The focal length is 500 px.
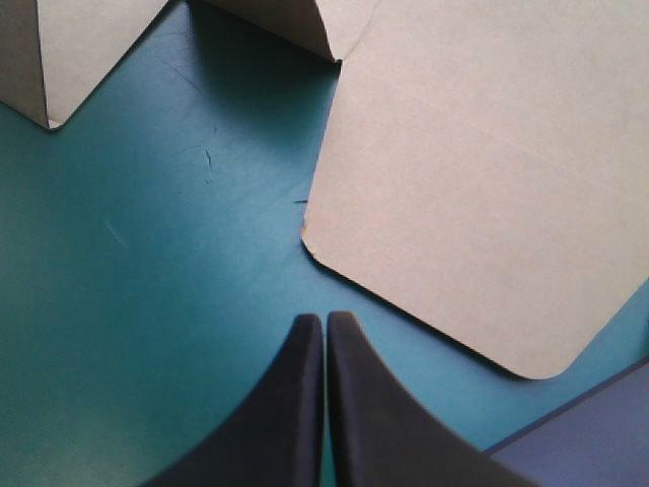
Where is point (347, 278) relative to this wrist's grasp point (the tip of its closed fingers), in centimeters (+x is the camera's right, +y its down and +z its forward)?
(1.1, -0.4, 10.7)

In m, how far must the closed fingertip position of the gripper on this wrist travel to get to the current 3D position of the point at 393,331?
0.105

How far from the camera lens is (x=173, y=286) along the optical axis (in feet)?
0.736

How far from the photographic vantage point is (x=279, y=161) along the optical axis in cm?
24.6

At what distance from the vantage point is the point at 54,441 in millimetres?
203

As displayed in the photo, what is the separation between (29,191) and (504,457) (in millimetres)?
240

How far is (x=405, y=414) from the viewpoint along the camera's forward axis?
75 mm

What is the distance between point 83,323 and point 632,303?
241mm

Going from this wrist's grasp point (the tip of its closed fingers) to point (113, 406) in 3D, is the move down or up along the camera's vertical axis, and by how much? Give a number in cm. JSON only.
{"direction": "down", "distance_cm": 4.5}

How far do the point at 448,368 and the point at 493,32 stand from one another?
178 millimetres

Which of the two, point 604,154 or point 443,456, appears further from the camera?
point 604,154

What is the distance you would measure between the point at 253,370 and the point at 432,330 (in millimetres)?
79

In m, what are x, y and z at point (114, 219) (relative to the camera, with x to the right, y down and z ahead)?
(-0.096, 0.001, 0.234)

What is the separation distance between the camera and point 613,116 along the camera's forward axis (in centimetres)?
25.6

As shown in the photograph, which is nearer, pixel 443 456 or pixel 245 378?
pixel 443 456

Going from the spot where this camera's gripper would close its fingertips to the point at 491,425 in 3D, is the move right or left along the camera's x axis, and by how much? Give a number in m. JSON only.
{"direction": "right", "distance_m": 0.068}

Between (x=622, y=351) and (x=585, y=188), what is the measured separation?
2.99 inches

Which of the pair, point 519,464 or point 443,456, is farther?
point 519,464

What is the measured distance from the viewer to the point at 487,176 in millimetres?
244

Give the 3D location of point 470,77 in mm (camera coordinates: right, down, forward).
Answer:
(78, -74, 263)

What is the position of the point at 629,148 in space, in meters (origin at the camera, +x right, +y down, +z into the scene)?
(0.152, -0.035, 0.250)

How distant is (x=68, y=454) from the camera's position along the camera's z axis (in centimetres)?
20.1

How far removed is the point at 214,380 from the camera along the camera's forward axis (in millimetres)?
211

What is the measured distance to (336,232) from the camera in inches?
9.20

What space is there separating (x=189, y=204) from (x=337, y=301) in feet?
0.274
